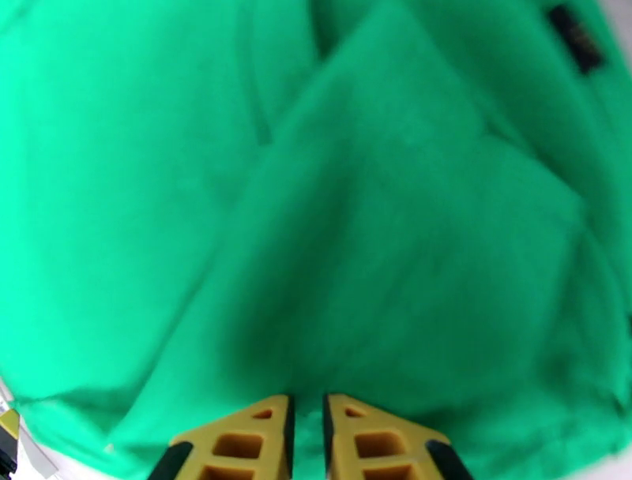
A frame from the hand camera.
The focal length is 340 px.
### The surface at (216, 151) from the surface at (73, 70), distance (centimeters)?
They're about 7.1 cm apart.

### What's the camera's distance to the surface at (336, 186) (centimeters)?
Its depth is about 7.0 cm.

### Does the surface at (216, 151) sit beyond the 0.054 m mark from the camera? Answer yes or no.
yes

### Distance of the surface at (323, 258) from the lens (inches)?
About 3.0 in.

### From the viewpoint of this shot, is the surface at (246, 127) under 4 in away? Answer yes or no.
yes

